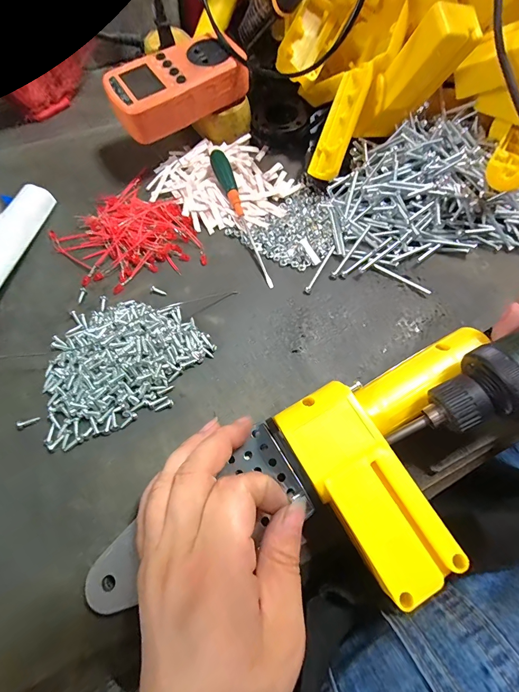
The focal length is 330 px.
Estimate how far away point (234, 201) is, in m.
0.30
